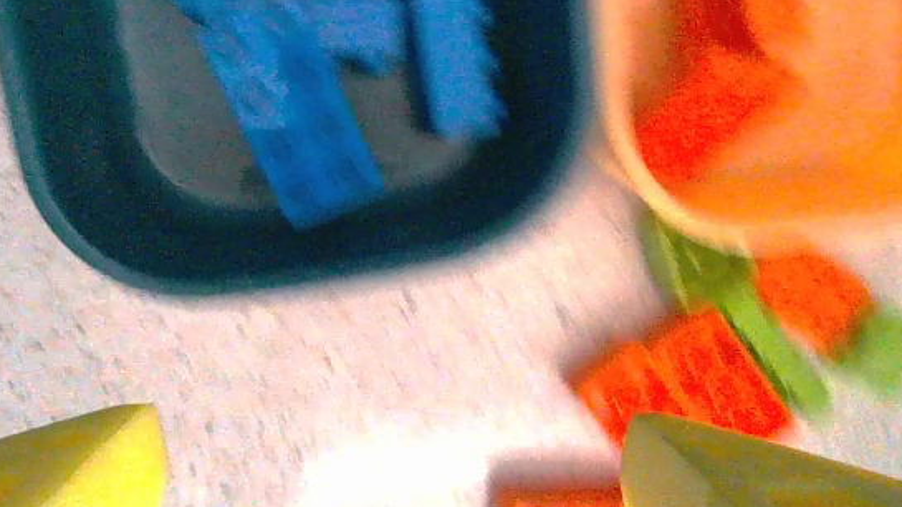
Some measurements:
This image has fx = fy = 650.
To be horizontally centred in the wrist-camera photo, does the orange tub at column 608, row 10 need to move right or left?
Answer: left
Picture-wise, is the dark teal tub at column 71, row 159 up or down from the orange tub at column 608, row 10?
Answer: down
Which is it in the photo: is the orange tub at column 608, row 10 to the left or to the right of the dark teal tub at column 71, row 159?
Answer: right
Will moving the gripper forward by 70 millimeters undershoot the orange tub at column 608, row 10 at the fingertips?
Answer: Yes
